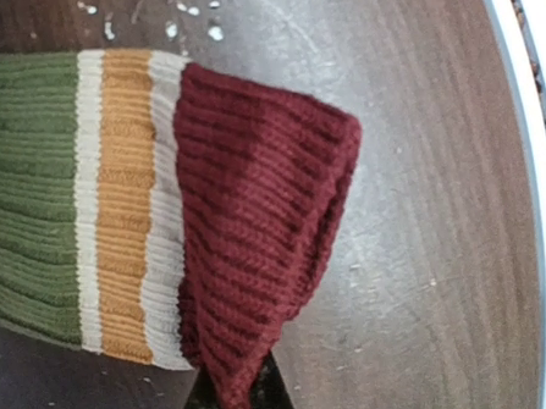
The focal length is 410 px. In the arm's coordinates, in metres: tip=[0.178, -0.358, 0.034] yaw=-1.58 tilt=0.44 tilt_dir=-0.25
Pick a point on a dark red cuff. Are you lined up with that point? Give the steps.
Dark red cuff: pixel (265, 154)
Where the gripper would land: (228, 324)
Gap right in the image: about 0.003 m
Gap up in the image: about 0.053 m
Image right, in the arm's axes = (cos(yaw), sin(yaw)) = (cos(-1.58), sin(-1.58)) = (-0.009, -1.000)
Image up, in the arm's axes = (-sin(yaw), cos(yaw)) = (1.000, -0.009)
Move = gap right * image right + gap up * image up = 0.003 * (-0.009, -1.000) + 0.053 * (1.000, -0.009) = (0.053, -0.003) m
Goal = tip + move = (0.178, -0.358) + (0.053, -0.003) = (0.231, -0.361) m
Distance to move = sqrt(0.053^2 + (-0.003)^2) = 0.053 m
Lined up (within 0.02 m)? 0.053 >= 0.02, so no
